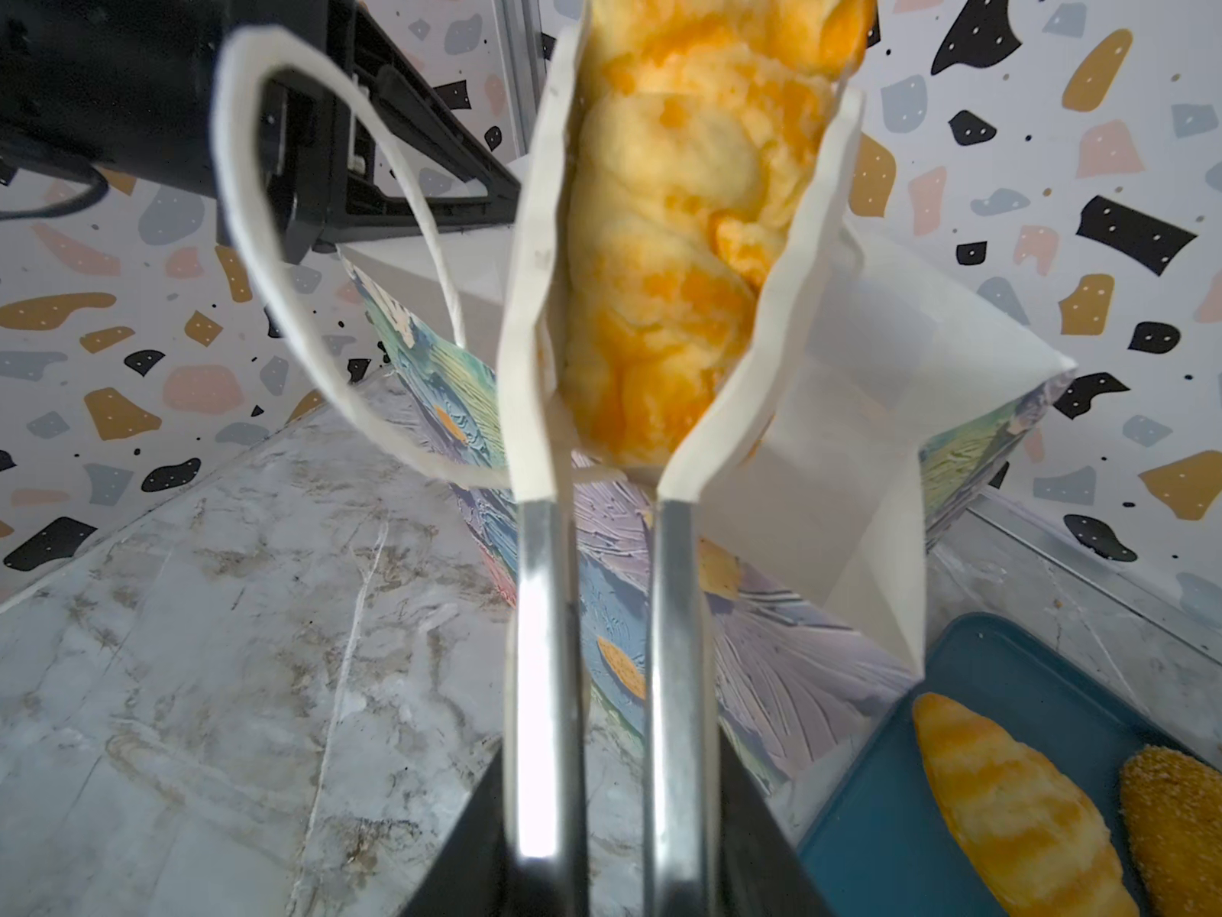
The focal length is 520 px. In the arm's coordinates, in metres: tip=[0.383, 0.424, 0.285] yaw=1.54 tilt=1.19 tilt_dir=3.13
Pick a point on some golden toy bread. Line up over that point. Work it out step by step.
Golden toy bread: at (1031, 832)
Spot straight below the gripper: (608, 748)
Offset right in the picture ~ 0.201 m
Offset up in the picture ~ 0.011 m (measured in the arm's xy plane; from this camera angle, the point appears below the landing spot)
Picture right, in the arm's axes = (cos(yaw), sin(yaw)) = (cos(1.54), sin(1.54)) = (0.031, 1.000)
Picture up, in the arm's axes = (-sin(yaw), cos(yaw)) = (-1.000, 0.031)
Move = offset right * picture right + offset up * picture up = 0.201 * (0.031, 1.000) + 0.011 * (-1.000, 0.031) = (-0.005, 0.201) m
New position = tip + move = (0.383, 0.424) + (-0.005, 0.201) = (0.378, 0.625) m
Length of the move = sqrt((-0.005)**2 + 0.201**2) = 0.201 m
Lined up before the move (within 0.02 m)? 0.201 >= 0.02, so no
